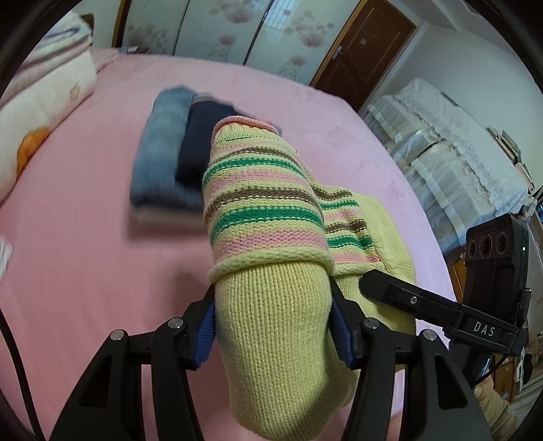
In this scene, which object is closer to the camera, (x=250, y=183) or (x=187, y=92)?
(x=250, y=183)

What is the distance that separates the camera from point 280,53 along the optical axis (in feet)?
4.671

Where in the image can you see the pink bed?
(85, 254)

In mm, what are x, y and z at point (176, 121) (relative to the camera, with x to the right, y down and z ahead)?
(-163, -188, 298)

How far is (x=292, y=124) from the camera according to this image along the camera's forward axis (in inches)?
28.51

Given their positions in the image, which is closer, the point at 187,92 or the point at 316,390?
the point at 316,390

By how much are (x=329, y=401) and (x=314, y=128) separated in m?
0.883

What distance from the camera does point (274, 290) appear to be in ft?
0.278

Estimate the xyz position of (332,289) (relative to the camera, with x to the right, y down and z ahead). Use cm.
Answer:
(3.1, 3.0, 10.0)

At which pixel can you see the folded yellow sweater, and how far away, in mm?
(272, 237), 94 mm

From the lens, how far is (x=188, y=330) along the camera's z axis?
72 mm

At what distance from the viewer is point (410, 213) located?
0.699 m

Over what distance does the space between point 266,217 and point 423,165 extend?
154.8 centimetres

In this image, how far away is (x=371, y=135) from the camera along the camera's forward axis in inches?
41.23

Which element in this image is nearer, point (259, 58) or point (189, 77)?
point (189, 77)

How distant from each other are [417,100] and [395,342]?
2.119 meters

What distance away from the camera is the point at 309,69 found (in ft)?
5.210

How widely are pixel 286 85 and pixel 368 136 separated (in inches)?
23.01

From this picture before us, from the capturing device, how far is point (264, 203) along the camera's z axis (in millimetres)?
101
